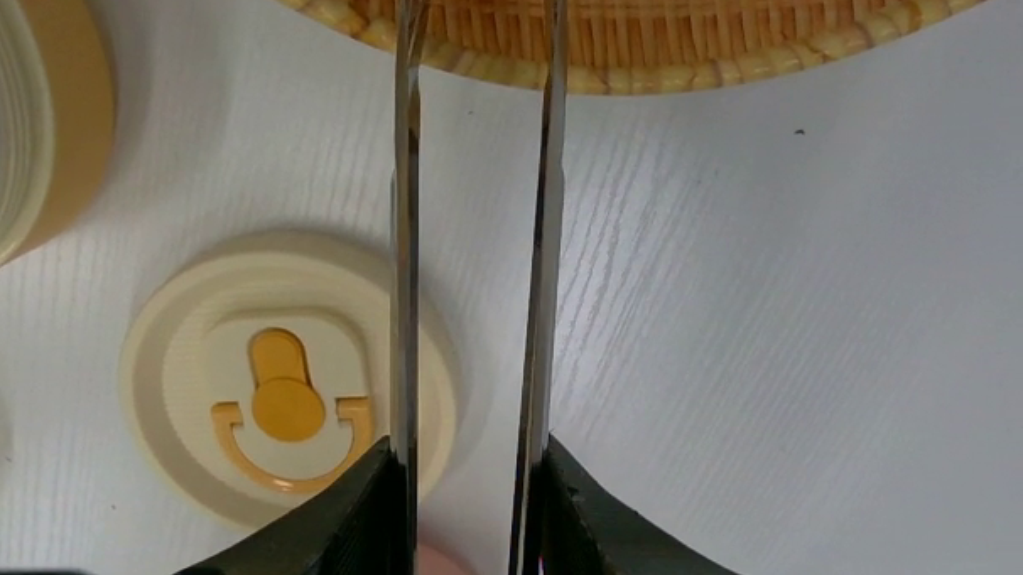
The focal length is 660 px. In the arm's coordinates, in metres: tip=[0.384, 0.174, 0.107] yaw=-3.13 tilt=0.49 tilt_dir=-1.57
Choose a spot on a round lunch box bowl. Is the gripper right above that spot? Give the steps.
Round lunch box bowl: pixel (27, 130)
Going straight down, the gripper lands at: (467, 315)
Offset right in the image ≈ -0.107 m
Offset up in the image ≈ 0.063 m
Image right, in the arm's axes = (cos(yaw), sin(yaw)) = (cos(-3.13), sin(-3.13)) = (-1.000, -0.012)
Image up, in the arm's axes = (-sin(yaw), cos(yaw)) = (0.012, -1.000)
Move = offset right * image right + offset up * image up = -0.107 * (-1.000, -0.012) + 0.063 * (0.012, -1.000) = (0.108, -0.062) m
New position = tip + move = (0.384, 0.174) + (0.108, -0.062) = (0.492, 0.112) m
Length of the move = sqrt(0.108^2 + (-0.062)^2) = 0.125 m
Lined up (within 0.02 m)? 0.125 >= 0.02, so no
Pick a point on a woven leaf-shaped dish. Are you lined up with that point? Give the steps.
Woven leaf-shaped dish: pixel (669, 16)
Going straight down, the gripper lands at: (467, 315)
Offset right in the image ≈ 0.054 m
Offset up in the image ≈ 0.093 m
Image right, in the arm's axes = (cos(yaw), sin(yaw)) = (cos(-3.13), sin(-3.13)) = (-1.000, -0.012)
Image up, in the arm's axes = (-sin(yaw), cos(yaw)) = (0.012, -1.000)
Move = offset right * image right + offset up * image up = 0.054 * (-1.000, -0.012) + 0.093 * (0.012, -1.000) = (-0.053, -0.094) m
New position = tip + move = (0.384, 0.174) + (-0.053, -0.094) = (0.331, 0.080) m
Length of the move = sqrt((-0.053)^2 + (-0.094)^2) = 0.108 m
Lined up (within 0.02 m)? 0.108 >= 0.02, so no
